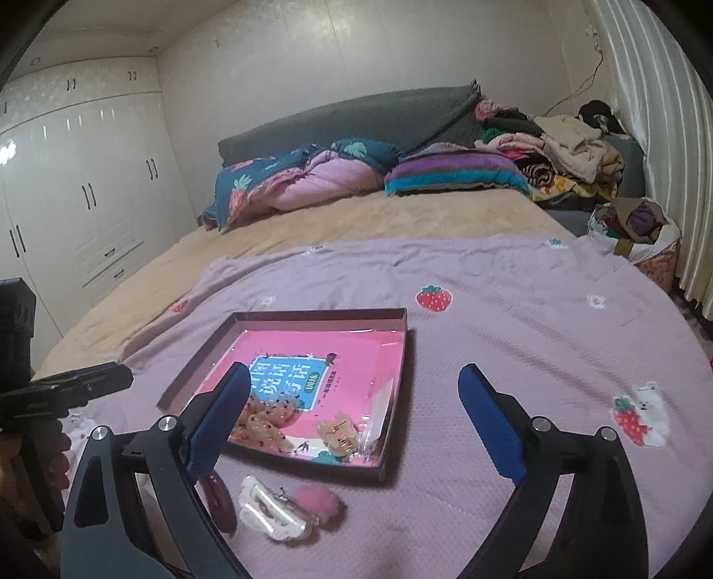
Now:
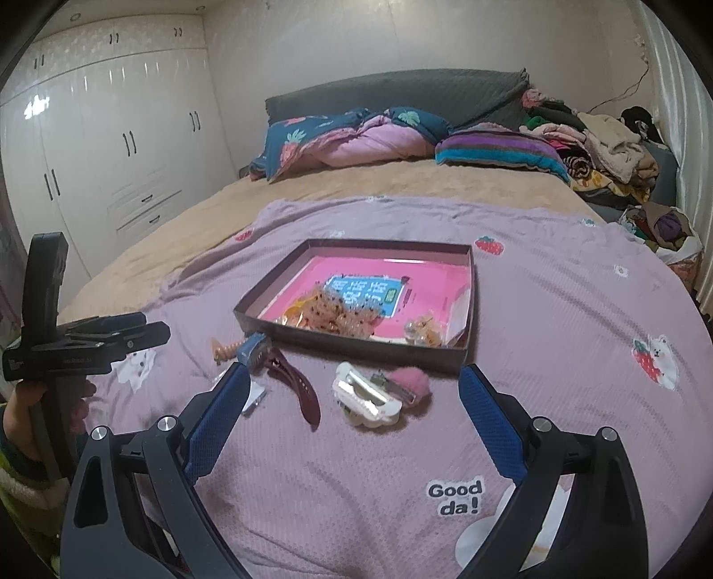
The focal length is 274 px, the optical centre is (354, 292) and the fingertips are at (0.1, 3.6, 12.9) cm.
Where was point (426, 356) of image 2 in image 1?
[337, 469]
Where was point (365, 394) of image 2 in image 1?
[270, 511]
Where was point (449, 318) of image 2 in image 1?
[371, 413]
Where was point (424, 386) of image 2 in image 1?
[329, 508]
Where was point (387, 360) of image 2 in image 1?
[299, 468]
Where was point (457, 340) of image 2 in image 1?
[374, 448]
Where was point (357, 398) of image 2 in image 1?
[261, 516]
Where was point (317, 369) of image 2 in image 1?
[233, 471]
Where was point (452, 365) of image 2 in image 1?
[371, 475]
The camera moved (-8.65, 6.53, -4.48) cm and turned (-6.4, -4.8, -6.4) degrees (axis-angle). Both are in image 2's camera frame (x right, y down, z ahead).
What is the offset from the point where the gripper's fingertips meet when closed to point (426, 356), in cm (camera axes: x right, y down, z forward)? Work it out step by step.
Same point in image 1: (337, 469)
Lens distortion: too large to triangulate
Depth by eye ≈ 26.3 cm
Right of the camera ≈ 7.3 cm
Down from the camera ≈ 6.4 cm
Offset = (right, down, depth) - fingertips = (7.3, 6.4, 26.3) - (0.1, 3.6, 12.9) = (7.2, 2.8, 13.4) cm
Between the fingers? no
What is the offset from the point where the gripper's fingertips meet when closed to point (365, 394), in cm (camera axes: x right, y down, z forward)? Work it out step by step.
Same point in image 1: (270, 511)
Lens distortion: too large to triangulate
Depth by eye ≈ 23.9 cm
Right of the camera ≈ 1.0 cm
Down from the camera ≈ 9.3 cm
Offset = (right, down, depth) - fingertips = (1.0, 9.3, 23.9) - (0.1, 3.6, 12.9) = (0.9, 5.7, 11.0) cm
Between the fingers? no
